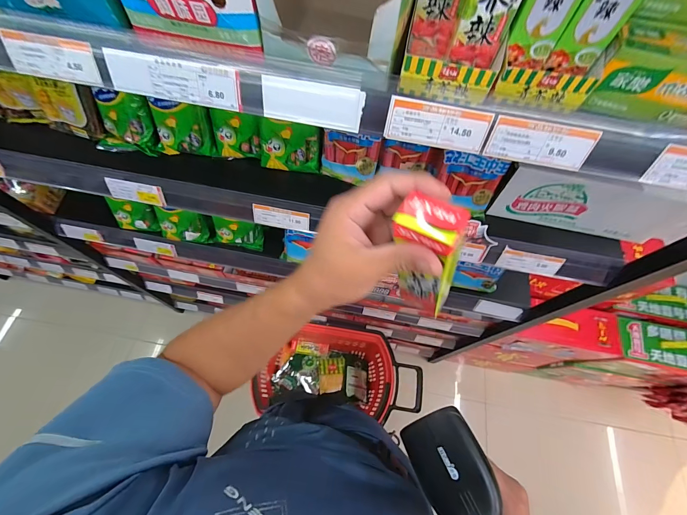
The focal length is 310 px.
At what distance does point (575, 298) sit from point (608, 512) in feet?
4.050

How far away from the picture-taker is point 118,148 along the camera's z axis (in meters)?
0.539

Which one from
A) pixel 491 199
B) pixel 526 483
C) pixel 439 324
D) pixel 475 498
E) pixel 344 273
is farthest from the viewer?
pixel 526 483

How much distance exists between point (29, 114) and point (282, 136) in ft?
1.546

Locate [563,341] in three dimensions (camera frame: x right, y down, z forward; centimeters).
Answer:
(64.3, 24.7, 89.8)

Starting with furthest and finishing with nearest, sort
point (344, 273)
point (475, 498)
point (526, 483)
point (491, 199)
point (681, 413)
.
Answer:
point (526, 483) > point (681, 413) > point (491, 199) > point (475, 498) > point (344, 273)

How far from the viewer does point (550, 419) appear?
4.258 feet

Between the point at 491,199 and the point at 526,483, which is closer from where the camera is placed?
the point at 491,199

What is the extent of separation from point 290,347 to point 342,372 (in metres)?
0.222

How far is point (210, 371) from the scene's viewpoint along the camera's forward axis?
32.0 centimetres

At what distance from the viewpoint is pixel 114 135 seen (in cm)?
53.8

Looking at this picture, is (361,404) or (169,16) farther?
(361,404)

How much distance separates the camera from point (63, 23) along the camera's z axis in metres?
0.294

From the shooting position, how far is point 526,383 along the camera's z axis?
1344mm

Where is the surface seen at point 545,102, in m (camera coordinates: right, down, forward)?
(0.191, -0.146, 0.290)

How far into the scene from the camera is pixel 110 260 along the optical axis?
89.8 centimetres

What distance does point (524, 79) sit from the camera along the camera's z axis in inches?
10.86

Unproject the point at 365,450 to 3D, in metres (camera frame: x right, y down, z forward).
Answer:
(0.027, 0.237, 0.377)

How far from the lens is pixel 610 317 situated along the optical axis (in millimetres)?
873

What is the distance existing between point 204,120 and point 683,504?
199.4 centimetres

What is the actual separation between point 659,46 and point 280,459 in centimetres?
47.2

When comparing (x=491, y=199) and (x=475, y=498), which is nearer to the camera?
(x=475, y=498)

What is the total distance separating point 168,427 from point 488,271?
0.605 m
